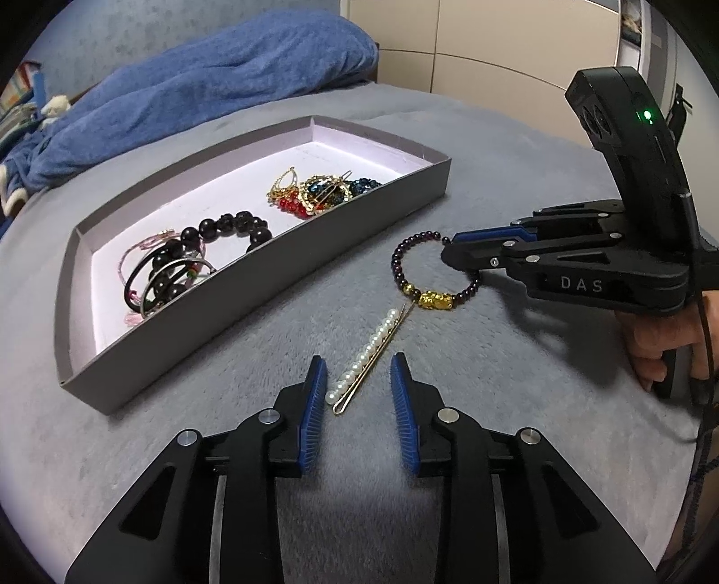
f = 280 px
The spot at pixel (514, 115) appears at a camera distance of 35.9 inches.
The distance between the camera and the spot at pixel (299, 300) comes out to 5.6 inches.
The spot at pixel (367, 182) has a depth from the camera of 8.3 inches.
